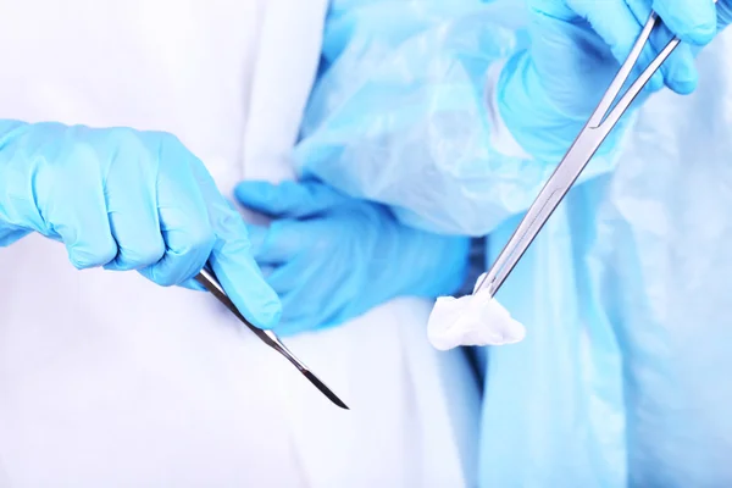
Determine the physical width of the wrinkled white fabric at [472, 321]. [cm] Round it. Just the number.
5
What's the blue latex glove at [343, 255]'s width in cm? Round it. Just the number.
8
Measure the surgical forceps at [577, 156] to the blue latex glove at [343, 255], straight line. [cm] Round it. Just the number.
23
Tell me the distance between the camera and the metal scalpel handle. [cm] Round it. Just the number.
60
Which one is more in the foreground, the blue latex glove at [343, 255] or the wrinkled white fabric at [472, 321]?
wrinkled white fabric
